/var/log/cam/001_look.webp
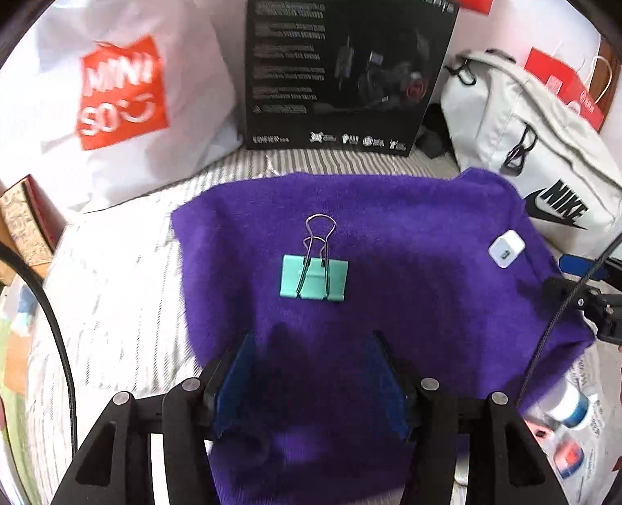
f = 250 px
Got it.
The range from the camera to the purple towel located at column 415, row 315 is 162 mm.
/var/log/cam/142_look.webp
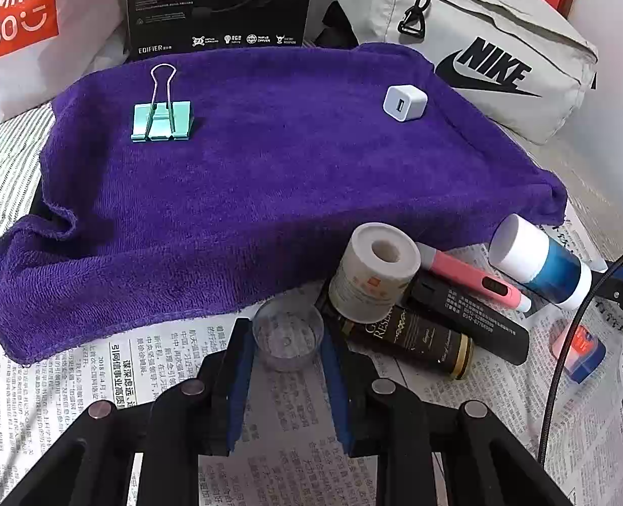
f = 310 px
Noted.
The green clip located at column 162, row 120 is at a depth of 177 mm.
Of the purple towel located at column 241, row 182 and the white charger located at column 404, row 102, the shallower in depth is the purple towel.
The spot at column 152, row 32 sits 247 mm from the camera.
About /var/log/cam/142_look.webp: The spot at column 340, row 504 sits 89 mm from the camera.
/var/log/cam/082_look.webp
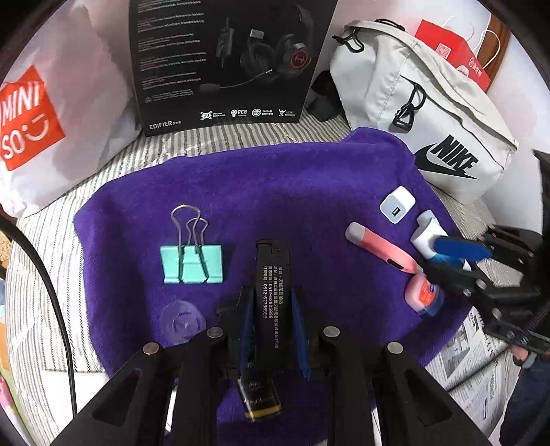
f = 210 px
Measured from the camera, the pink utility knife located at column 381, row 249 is 164 mm away.
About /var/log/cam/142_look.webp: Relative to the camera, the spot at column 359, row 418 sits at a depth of 72 mm.
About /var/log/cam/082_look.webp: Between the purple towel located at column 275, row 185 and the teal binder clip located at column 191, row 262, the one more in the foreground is the teal binder clip.
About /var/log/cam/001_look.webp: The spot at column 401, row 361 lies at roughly 84 mm from the camera.
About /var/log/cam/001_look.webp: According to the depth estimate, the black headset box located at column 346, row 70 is 203 mm from the camera.
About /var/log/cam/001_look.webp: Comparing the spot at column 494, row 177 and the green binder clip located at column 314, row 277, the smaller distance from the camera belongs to the green binder clip located at column 314, row 277.
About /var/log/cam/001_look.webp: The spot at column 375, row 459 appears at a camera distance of 103 mm.
